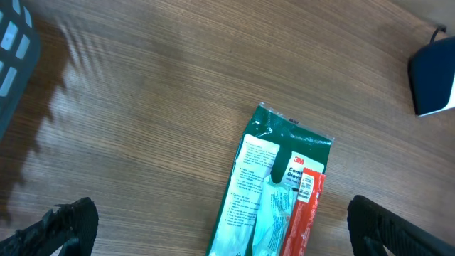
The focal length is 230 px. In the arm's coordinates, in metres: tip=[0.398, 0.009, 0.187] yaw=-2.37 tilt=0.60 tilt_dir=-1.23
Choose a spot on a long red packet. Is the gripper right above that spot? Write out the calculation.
Long red packet: pixel (311, 182)
Going straight down, the gripper lands at: (183, 167)
Error right in the image ≈ 0.176 m
Error up in the image ≈ -0.020 m
Image right, in the arm's axes = (cos(yaw), sin(yaw)) = (cos(-2.37), sin(-2.37)) = (-0.717, -0.697)
Image up, in the arm's axes = (-sin(yaw), cos(yaw)) = (0.697, -0.717)
Move = error right × image right + error up × image up = 0.176 × (-0.717, -0.697) + (-0.020) × (0.697, -0.717) = (-0.140, -0.108) m
New position = tip + move = (0.398, 0.009) + (-0.140, -0.108) = (0.258, -0.099) m
Length of the move = √((-0.140)² + (-0.108)²) = 0.177 m
Lined up (within 0.02 m)? 0.177 ≥ 0.02, so no
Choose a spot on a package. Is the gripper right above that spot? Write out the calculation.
Package: pixel (277, 198)
Going straight down, the gripper lands at: (183, 167)
Error right in the image ≈ 0.116 m
Error up in the image ≈ -0.037 m
Image right, in the arm's axes = (cos(yaw), sin(yaw)) = (cos(-2.37), sin(-2.37)) = (-0.717, -0.697)
Image up, in the arm's axes = (-sin(yaw), cos(yaw)) = (0.697, -0.717)
Move = error right × image right + error up × image up = 0.116 × (-0.717, -0.697) + (-0.037) × (0.697, -0.717) = (-0.109, -0.054) m
New position = tip + move = (0.398, 0.009) + (-0.109, -0.054) = (0.289, -0.045) m
Length of the move = √((-0.109)² + (-0.054)²) = 0.122 m
Lined up (within 0.02 m)? 0.122 ≥ 0.02, so no
